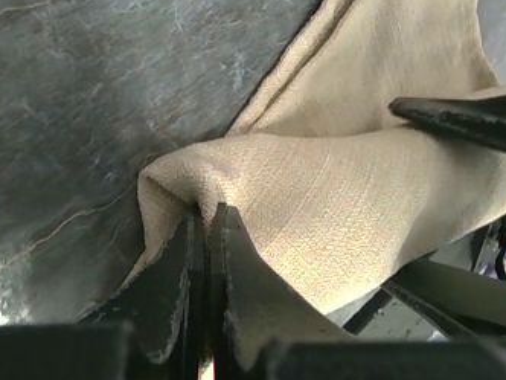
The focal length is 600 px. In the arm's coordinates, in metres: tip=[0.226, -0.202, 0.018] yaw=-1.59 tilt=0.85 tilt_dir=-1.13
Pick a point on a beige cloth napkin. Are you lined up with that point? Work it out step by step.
Beige cloth napkin: at (345, 194)
Going straight down, the gripper lands at: (169, 195)
Offset right in the image ~ 0.043 m
Offset up in the image ~ -0.008 m
Image right, in the arm's axes = (cos(yaw), sin(yaw)) = (cos(-1.59), sin(-1.59)) = (-0.019, -1.000)
Image up, in the arm's axes = (-sin(yaw), cos(yaw)) = (1.000, -0.019)
Move = offset right * image right + offset up * image up = 0.043 * (-0.019, -1.000) + (-0.008) * (1.000, -0.019) = (-0.009, -0.043) m
Goal = tip + move = (0.226, -0.202) + (-0.009, -0.043) = (0.217, -0.245) m
Length of the move = sqrt((-0.009)**2 + (-0.043)**2) = 0.044 m
Lined up (within 0.02 m)? 0.044 >= 0.02, so no
